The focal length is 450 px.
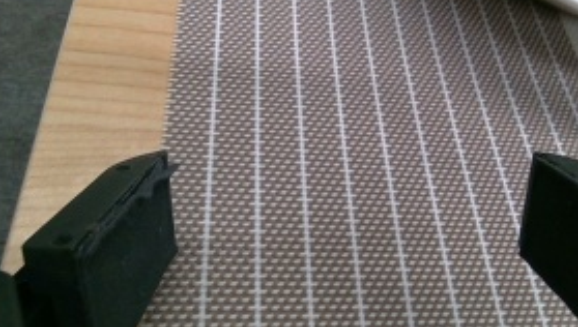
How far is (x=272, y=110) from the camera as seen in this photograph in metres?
0.13

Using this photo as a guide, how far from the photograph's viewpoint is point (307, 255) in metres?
0.12

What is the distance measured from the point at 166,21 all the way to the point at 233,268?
0.267ft

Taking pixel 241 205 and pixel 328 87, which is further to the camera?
pixel 328 87

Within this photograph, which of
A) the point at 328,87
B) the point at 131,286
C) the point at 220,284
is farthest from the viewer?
the point at 328,87

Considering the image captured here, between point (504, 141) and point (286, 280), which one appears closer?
point (286, 280)

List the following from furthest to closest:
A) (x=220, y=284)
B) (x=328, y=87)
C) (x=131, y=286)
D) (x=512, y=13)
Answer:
(x=512, y=13) → (x=328, y=87) → (x=220, y=284) → (x=131, y=286)

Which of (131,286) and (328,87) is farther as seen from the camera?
(328,87)

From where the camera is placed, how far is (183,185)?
0.12 metres

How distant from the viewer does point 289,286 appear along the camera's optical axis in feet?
0.36

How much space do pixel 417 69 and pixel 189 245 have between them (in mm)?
95

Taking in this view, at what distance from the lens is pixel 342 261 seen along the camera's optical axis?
116 mm

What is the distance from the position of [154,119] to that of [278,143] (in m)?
0.04

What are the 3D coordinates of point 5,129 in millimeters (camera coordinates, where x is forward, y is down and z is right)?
(791, -59, -488)

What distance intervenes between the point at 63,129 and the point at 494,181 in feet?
0.41

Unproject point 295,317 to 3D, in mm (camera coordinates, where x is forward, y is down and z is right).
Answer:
(108, 37, 2)

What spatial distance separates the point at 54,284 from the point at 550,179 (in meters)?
0.09

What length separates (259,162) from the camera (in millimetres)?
126

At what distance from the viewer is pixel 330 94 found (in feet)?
0.46

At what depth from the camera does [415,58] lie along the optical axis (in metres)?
0.15

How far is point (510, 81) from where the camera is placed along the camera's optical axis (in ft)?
0.52

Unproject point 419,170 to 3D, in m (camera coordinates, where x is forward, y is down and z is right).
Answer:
(0.133, 0.002, 0.039)

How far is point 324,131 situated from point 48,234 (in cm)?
8.5
